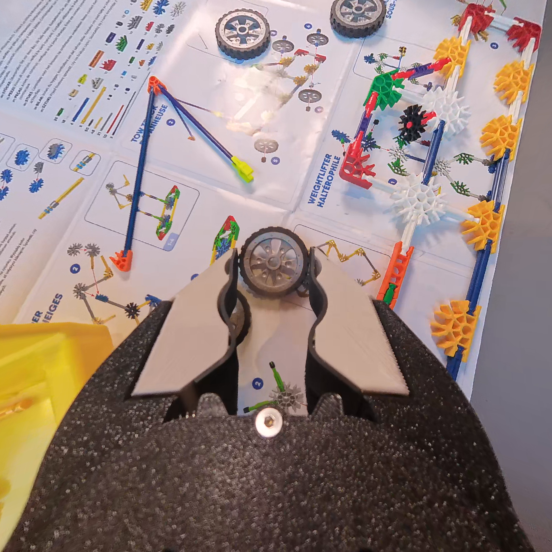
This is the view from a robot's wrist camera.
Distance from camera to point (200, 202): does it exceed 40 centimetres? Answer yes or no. No
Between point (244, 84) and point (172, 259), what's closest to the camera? Point (172, 259)
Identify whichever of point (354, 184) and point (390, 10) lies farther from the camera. Point (390, 10)
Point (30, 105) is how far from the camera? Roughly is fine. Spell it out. Eighteen centimetres
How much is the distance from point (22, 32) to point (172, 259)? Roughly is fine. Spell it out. Twenty-four centimetres
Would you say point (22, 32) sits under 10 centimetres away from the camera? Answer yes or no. No
